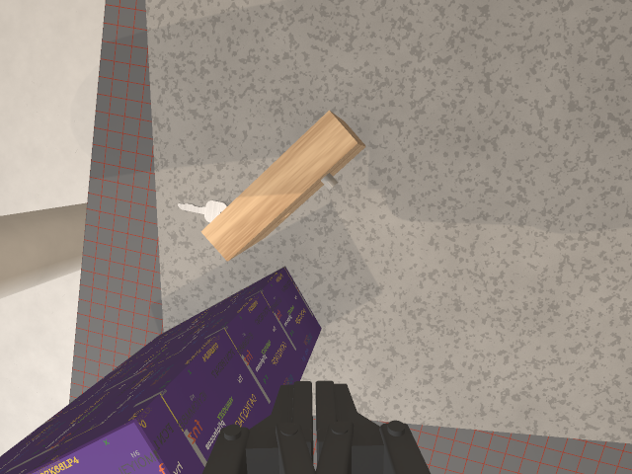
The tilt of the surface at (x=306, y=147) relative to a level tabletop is 0 deg.
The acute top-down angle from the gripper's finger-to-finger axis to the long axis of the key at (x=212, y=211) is 11 deg.
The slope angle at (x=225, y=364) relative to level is 90 deg.
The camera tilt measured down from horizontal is 77 deg.
